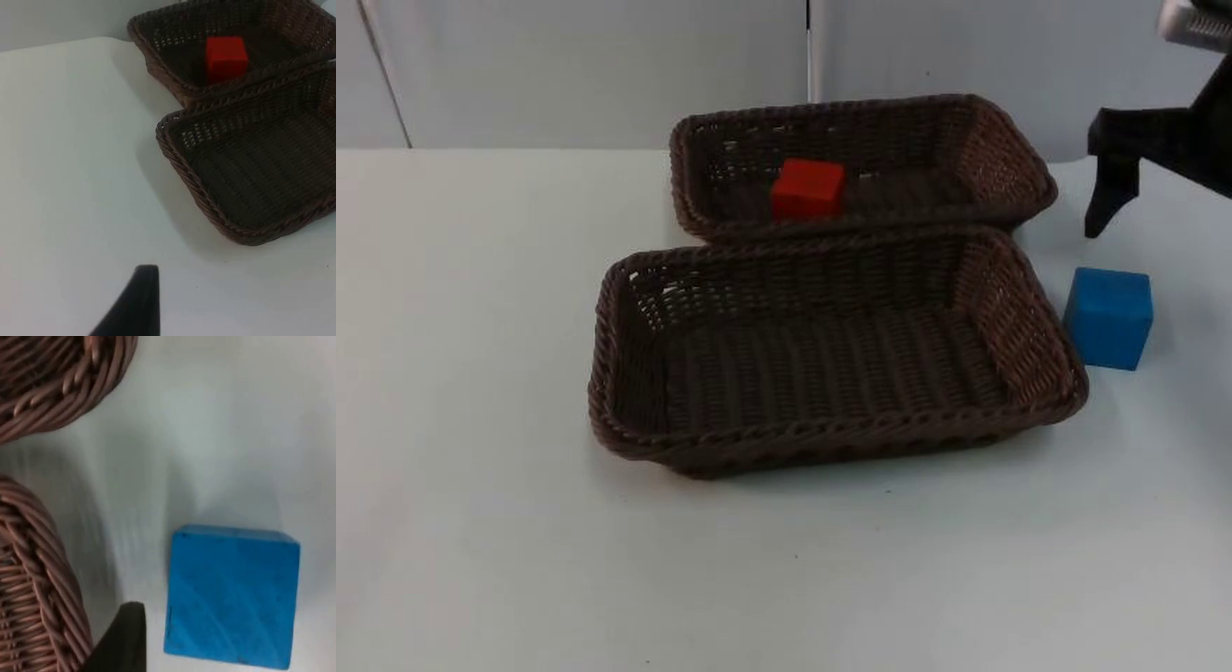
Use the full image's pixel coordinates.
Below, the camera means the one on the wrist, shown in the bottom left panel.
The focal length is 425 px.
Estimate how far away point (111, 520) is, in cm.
22.5
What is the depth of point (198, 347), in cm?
21.4
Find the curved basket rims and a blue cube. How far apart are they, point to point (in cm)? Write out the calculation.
Curved basket rims: at (40, 567), depth ≈ 16.1 cm
Blue cube: at (233, 595), depth ≈ 16.6 cm
Offset in the image plane ≈ 7.4 cm
Depth offset = 16.6 - 16.1 = 0.5 cm
Total distance = √(offset in the image plane² + depth offset²) = √(7.4² + 0.5²) = 7.4 cm
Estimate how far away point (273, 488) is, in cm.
20.9
